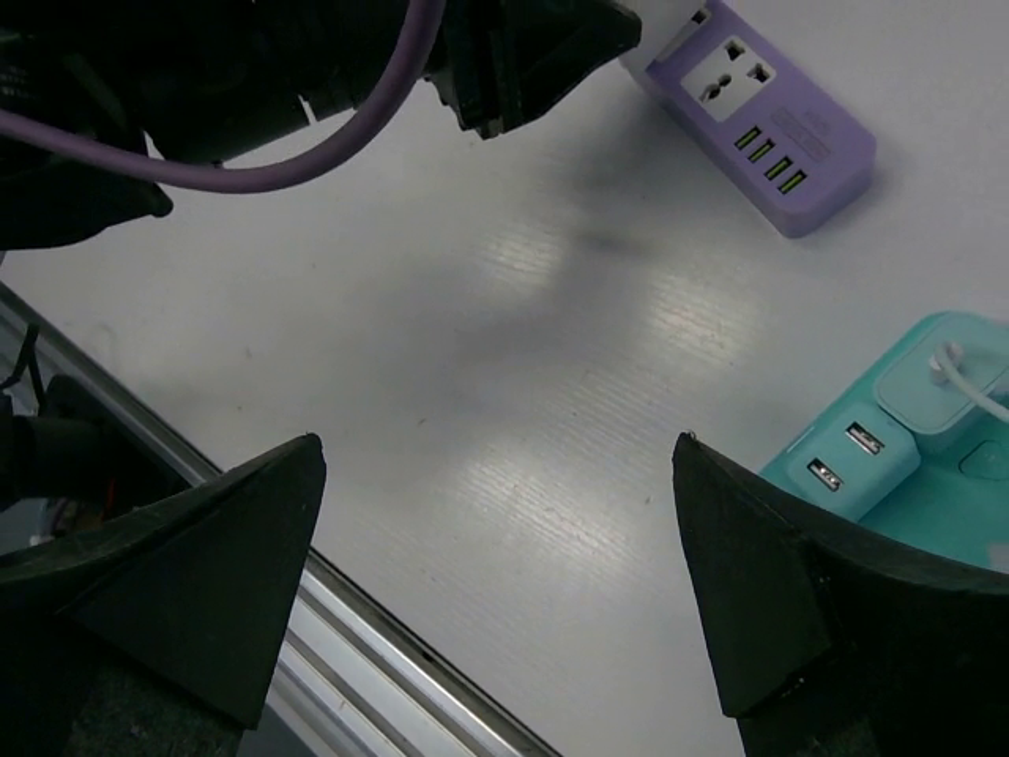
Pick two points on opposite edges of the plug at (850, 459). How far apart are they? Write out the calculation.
Real size ≈ 3.1 cm
Endpoints: (821, 425), (883, 496)
Size in pixels = √((883 − 821)² + (496 − 425)²) = 94 px
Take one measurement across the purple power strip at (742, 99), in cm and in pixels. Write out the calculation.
Real size ≈ 11.4 cm
Endpoints: (685, 43), (847, 204)
Size in pixels = √((847 − 685)² + (204 − 43)²) = 228 px
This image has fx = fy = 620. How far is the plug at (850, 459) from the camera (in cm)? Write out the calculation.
Distance = focal length × real size ÷ size in pixels = 620 × 3.1 ÷ 94 = 20.4 cm
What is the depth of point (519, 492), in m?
0.347
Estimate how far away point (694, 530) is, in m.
0.130
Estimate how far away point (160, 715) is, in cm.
8.3
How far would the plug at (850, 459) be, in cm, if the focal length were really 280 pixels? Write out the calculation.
Distance = focal length × real size ÷ size in pixels = 280 × 3.1 ÷ 94 = 9.2 cm
